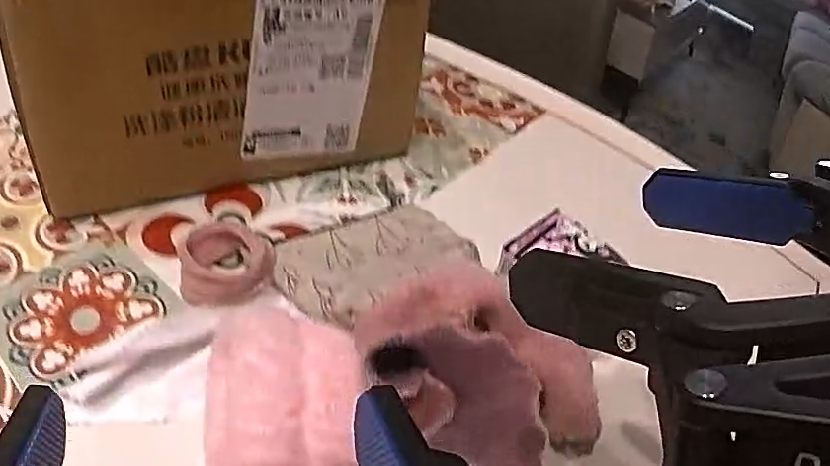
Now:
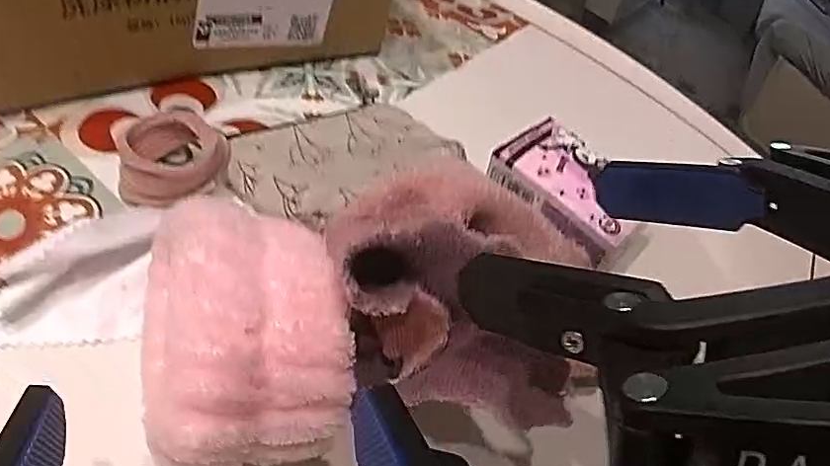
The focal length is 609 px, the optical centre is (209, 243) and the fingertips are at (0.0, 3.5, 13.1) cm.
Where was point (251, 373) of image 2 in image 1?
[293, 445]
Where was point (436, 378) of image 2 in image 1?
[440, 447]
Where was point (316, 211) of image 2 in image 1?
[348, 309]
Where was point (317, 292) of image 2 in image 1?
[345, 381]
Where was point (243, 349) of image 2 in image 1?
[287, 427]
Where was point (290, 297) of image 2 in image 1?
[323, 385]
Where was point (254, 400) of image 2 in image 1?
out of view
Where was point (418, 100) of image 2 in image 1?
[440, 198]
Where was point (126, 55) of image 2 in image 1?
[183, 168]
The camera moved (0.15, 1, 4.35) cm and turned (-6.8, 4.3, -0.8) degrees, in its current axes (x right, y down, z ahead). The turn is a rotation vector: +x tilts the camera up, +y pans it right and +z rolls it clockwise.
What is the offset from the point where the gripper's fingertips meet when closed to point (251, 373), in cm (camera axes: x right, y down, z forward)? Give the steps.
Same point in image 1: (293, 445)
Lens distortion: small
With the camera's turn undone = (293, 445) rotated by (6.8, -4.3, 0.8) degrees = (243, 367)
Parallax in x = 243 - 251 = -8 px, too small to triangulate
Depth ≈ 14.9 cm
Right of the camera = (x - centre x) · depth / focal length = (251 - 209) · 14.9 / 609 = 1.0 cm
Down from the camera = (y - centre y) · depth / focal length = (373 - 243) · 14.9 / 609 = 3.2 cm
Offset = (right, down, depth) - fingertips = (1.0, 3.2, 14.9) - (0.0, 3.5, 13.1) = (1.0, -0.3, 1.8) cm
Between the fingers? no
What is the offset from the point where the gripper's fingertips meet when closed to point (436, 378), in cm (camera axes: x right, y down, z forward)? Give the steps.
Same point in image 1: (440, 447)
Lens distortion: too large to triangulate
Depth ≈ 15.1 cm
Right of the camera ≈ 6.0 cm
Down from the camera ≈ 3.6 cm
Offset = (right, down, depth) - fingertips = (6.0, 3.6, 15.1) - (0.0, 3.5, 13.1) = (6.0, 0.1, 2.0) cm
Between the fingers? no
